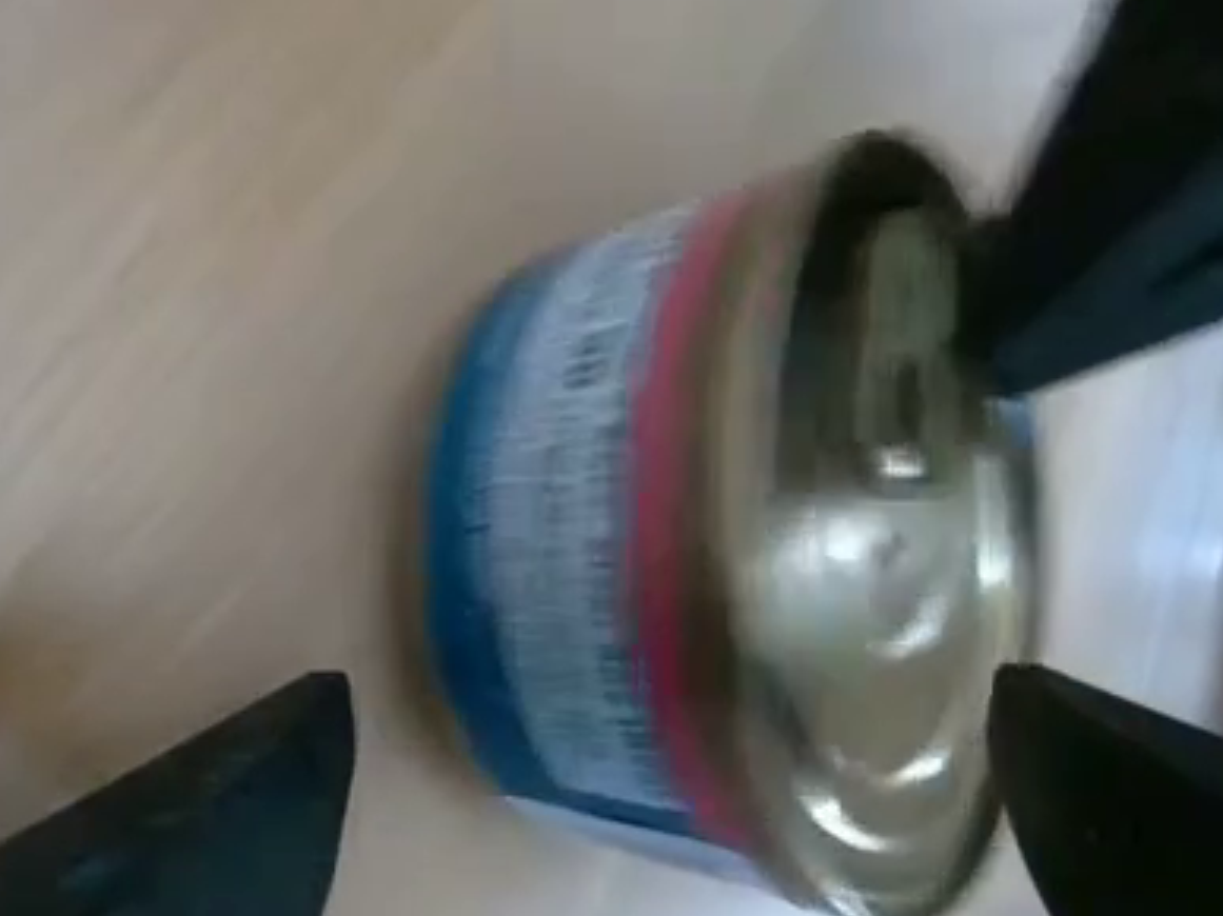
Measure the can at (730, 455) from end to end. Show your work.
Physical span ≈ 7.3 cm
Endpoints: (730, 194), (730, 873)
Span in the image = 873 - 194 = 679 px
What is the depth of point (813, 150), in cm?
19.1
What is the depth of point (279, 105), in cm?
11.0
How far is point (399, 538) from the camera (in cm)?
12.4
